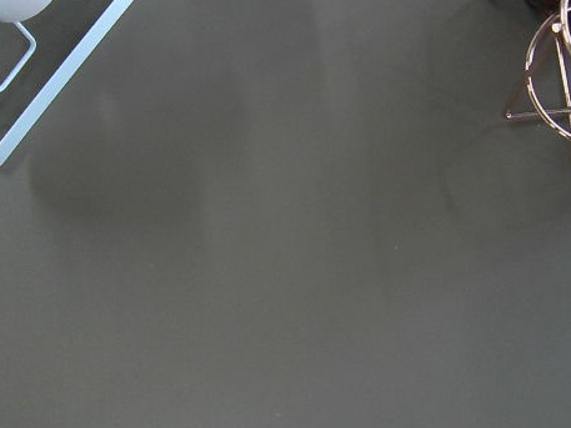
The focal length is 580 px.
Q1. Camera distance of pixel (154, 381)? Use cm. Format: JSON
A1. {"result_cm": 36.5}

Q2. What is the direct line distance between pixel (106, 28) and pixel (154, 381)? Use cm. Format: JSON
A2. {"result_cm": 24.1}

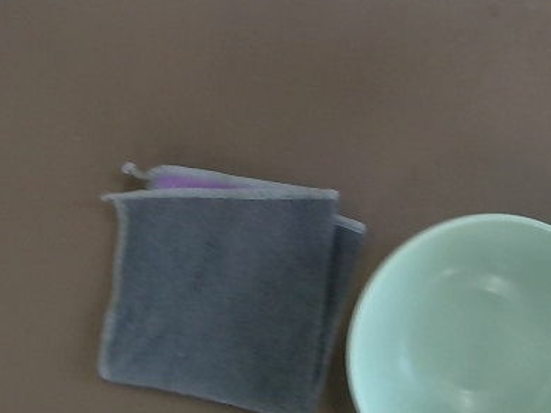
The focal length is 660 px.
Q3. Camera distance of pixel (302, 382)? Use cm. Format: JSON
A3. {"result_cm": 36.3}

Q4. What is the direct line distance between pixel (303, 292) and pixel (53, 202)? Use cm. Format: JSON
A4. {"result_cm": 15.6}

